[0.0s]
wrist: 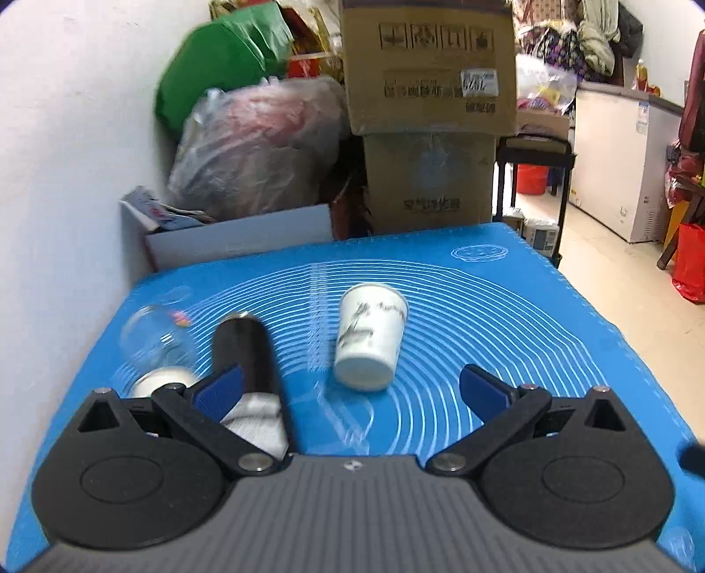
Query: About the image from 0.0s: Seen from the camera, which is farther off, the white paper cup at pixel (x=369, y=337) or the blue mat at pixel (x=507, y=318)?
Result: The blue mat
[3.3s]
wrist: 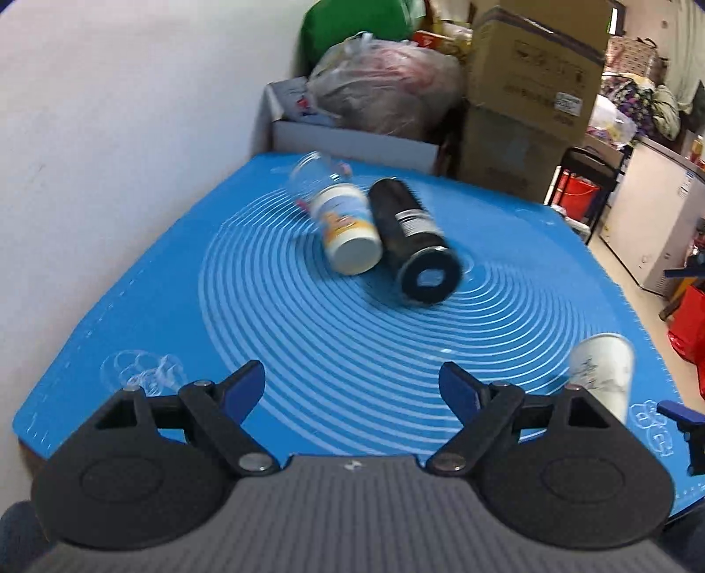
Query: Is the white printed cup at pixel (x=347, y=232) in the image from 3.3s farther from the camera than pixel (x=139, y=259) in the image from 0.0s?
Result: No
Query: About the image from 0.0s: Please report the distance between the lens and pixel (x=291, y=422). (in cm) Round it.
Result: Approximately 22 cm
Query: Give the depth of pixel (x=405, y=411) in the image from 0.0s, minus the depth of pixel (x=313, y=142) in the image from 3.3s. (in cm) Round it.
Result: -41 cm
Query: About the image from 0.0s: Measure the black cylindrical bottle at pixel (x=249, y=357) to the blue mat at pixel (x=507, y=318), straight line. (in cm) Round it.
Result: Approximately 28 cm
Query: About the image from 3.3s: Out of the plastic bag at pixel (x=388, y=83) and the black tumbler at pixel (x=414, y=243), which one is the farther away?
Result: The plastic bag
